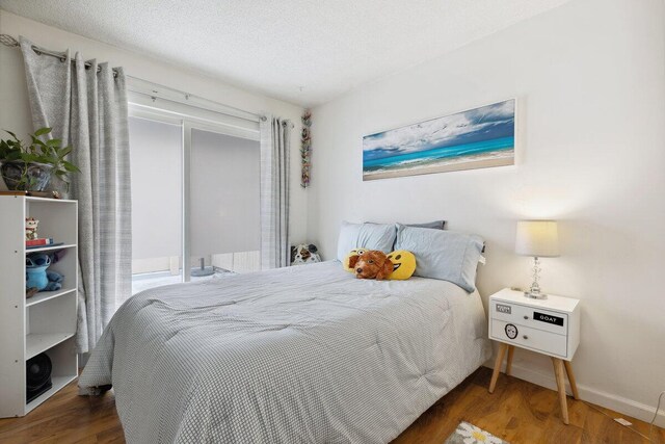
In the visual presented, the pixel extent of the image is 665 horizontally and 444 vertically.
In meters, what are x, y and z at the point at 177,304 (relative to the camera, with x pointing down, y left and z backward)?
(0.42, 0.79, -1.54)

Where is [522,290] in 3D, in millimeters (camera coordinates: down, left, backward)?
(483, -1334, -2117)

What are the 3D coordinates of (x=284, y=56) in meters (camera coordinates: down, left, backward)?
(-1.41, 0.41, -2.57)

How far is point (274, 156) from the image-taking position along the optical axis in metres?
3.43

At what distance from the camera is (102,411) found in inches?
68.4

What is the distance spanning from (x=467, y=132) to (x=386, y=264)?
4.06 feet

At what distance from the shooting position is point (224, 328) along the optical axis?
1226 millimetres

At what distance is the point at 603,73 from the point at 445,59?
3.62 ft

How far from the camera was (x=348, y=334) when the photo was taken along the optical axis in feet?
4.19

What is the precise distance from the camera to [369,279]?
2174 mm

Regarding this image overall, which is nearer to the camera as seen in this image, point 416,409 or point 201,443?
point 201,443

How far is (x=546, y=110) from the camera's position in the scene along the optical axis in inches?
79.8

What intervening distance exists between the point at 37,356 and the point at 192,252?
4.24ft

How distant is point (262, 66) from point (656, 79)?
8.92ft

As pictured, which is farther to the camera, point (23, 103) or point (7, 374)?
point (23, 103)

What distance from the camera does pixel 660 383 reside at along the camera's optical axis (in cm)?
166

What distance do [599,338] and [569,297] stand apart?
0.27 meters

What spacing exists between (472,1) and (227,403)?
8.23 feet

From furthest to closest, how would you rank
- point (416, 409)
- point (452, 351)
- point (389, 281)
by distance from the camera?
1. point (389, 281)
2. point (452, 351)
3. point (416, 409)

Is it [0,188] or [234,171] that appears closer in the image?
[0,188]

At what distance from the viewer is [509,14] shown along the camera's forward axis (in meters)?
2.05

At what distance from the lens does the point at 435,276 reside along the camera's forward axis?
2.15 metres

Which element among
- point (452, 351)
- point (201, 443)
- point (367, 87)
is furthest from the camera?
point (367, 87)
